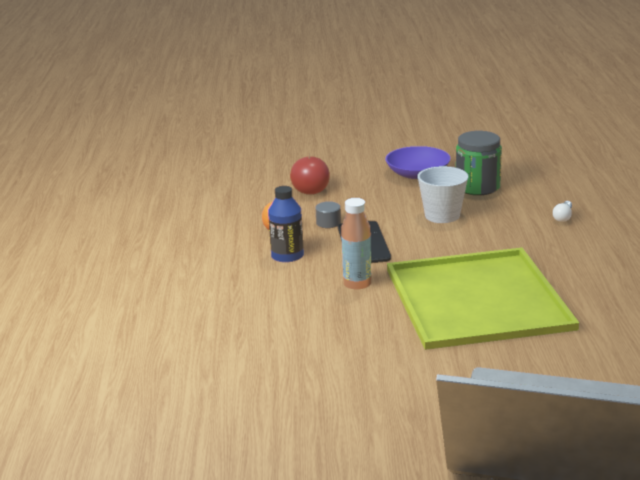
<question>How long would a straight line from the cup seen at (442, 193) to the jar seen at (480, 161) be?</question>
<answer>0.15m</answer>
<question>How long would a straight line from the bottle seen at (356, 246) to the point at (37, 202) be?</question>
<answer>0.74m</answer>
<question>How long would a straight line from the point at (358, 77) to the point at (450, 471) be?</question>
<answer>1.58m</answer>
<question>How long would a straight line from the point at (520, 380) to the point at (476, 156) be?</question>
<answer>0.64m</answer>
